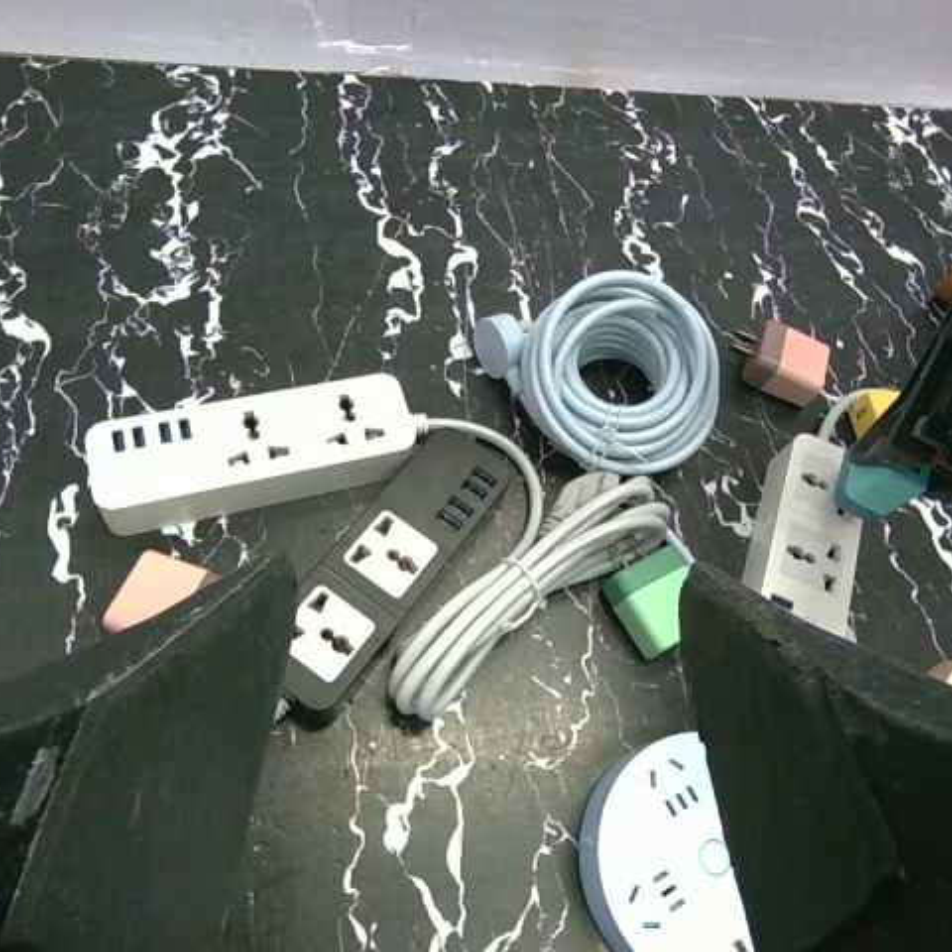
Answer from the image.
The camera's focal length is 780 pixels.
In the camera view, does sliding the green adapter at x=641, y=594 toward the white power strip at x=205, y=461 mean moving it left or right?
Left.
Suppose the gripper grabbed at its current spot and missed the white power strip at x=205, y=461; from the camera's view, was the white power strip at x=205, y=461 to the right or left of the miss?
Left.
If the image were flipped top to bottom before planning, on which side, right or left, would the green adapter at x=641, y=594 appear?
Right.
